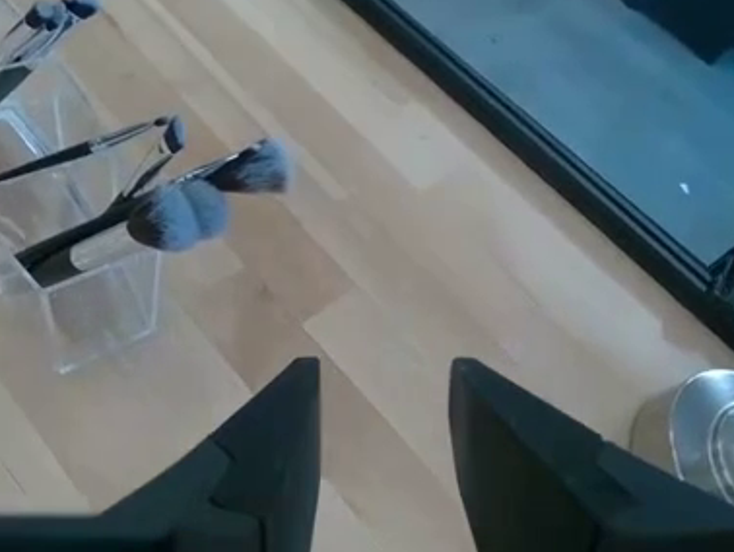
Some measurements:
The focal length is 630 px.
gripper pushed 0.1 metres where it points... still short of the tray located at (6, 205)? Yep.
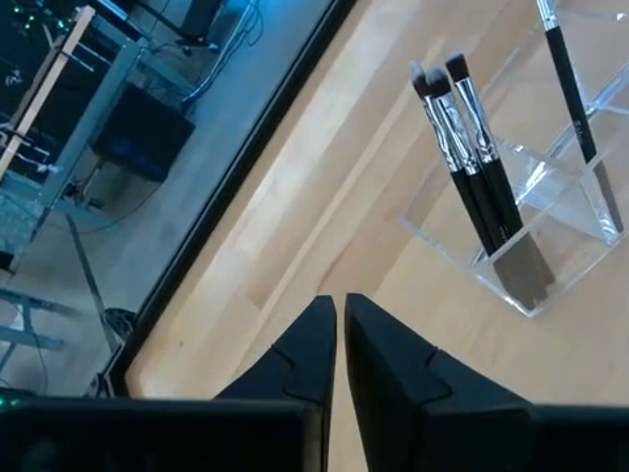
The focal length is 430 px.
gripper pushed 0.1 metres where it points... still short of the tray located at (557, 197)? Yep.
